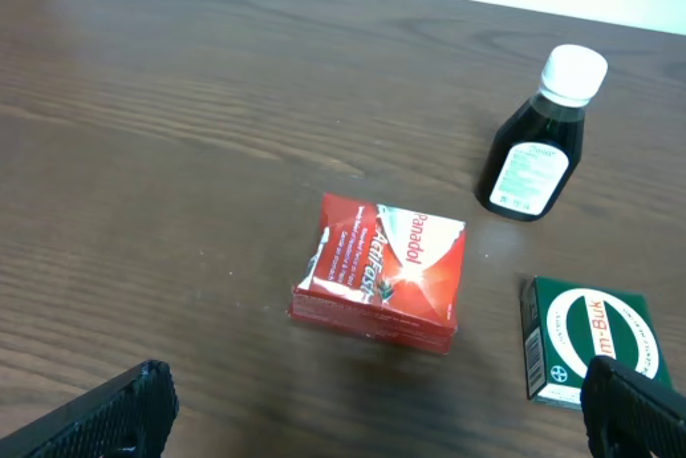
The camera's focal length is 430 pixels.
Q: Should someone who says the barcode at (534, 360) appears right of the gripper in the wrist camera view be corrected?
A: no
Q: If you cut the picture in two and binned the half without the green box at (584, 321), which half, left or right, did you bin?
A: left
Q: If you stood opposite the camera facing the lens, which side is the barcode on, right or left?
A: left
